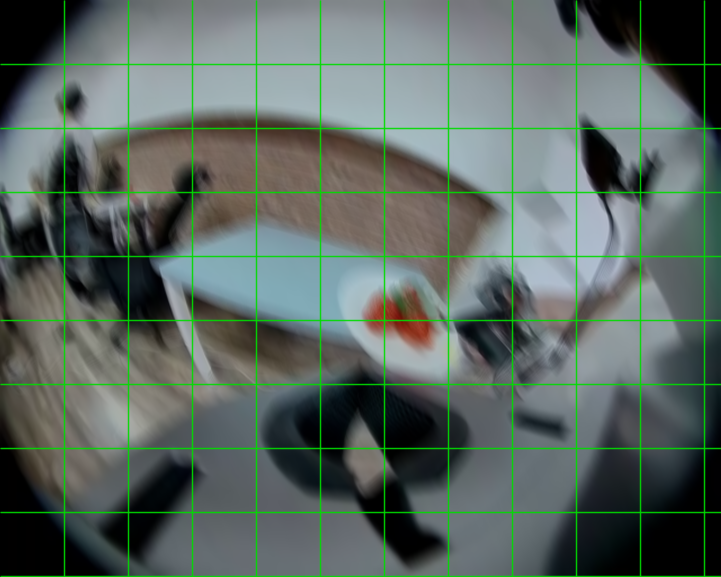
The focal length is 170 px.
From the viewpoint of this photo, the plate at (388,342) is 15.4 cm away.
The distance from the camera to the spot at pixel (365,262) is 95.9 cm.
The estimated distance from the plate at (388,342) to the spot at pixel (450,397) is 9.0 cm.
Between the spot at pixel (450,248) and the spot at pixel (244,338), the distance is 165.4 cm.
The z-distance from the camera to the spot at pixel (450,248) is 118.6 cm.
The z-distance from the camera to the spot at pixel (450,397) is 6.5 cm.
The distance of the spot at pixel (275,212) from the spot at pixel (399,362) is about 123.1 cm.
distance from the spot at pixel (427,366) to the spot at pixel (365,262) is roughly 84.1 cm
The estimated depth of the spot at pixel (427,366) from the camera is 14.4 cm.
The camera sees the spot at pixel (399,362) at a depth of 13.7 cm.
